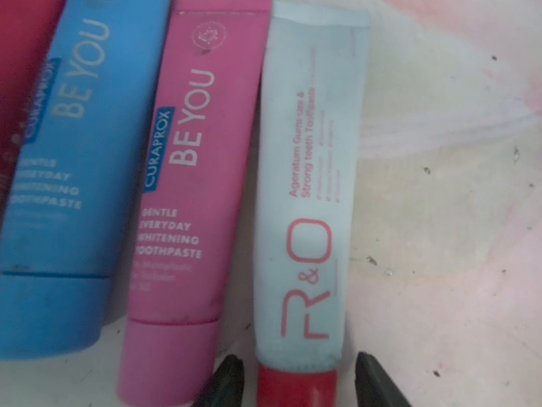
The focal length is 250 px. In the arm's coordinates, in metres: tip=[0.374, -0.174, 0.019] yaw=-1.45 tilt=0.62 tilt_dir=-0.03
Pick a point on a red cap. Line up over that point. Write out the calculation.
Red cap: at (296, 397)
Where the gripper would land: (300, 356)
Error right in the image ≈ -0.003 m
Error up in the image ≈ -0.006 m
Image right, in the arm's axes = (cos(yaw), sin(yaw)) = (cos(-1.45), sin(-1.45)) = (0.121, -0.993)
Image up, in the arm's axes = (-sin(yaw), cos(yaw)) = (0.993, 0.121)
Move = error right × image right + error up × image up = -0.003 × (0.121, -0.993) + (-0.006) × (0.993, 0.121) = (-0.006, 0.002) m
Target = tip + move = (0.374, -0.174) + (-0.006, 0.002) = (0.368, -0.172) m
Distance to move = √((-0.006)² + 0.002²) = 0.006 m
Already lined up (within 0.02 m)? 0.006 < 0.02, so yes
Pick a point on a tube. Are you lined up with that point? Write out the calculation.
Tube: at (75, 180)
Where the gripper would land: (300, 356)
Error right in the image ≈ -0.077 m
Error up in the image ≈ 0.059 m
Image right, in the arm's axes = (cos(yaw), sin(yaw)) = (cos(-1.45), sin(-1.45)) = (0.121, -0.993)
Image up, in the arm's axes = (-sin(yaw), cos(yaw)) = (0.993, 0.121)
Move = error right × image right + error up × image up = -0.077 × (0.121, -0.993) + 0.059 × (0.993, 0.121) = (0.049, 0.084) m
Target = tip + move = (0.374, -0.174) + (0.049, 0.084) = (0.423, -0.090) m
Distance to move = √(0.049² + 0.084²) = 0.097 m
Lined up (within 0.02 m)? 0.097 ≥ 0.02, so no
